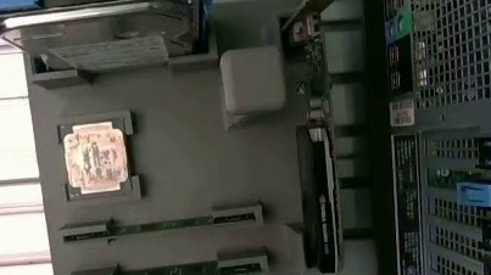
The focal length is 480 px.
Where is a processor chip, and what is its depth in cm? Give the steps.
Pixel: (95, 152)
Endpoints: (92, 124), (100, 191)
Size in the image = √((100 − 92)² + (191 − 124)²) = 67 px
True size ≈ 4.8 cm
Depth = focal length × true size ÷ size in the image = 480 × 4.8 ÷ 67 = 34.4 cm
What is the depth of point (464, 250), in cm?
30.1
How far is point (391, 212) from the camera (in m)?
0.359
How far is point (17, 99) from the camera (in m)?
0.359
